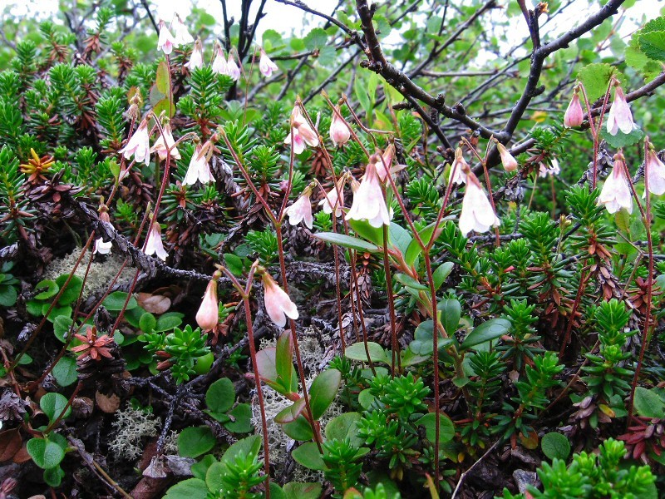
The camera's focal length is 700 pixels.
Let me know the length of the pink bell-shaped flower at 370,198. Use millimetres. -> 14 millimetres
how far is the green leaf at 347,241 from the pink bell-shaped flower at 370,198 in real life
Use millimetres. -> 11 millimetres
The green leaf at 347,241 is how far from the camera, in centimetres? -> 14.6 centimetres
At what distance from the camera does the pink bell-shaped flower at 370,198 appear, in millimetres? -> 142 millimetres
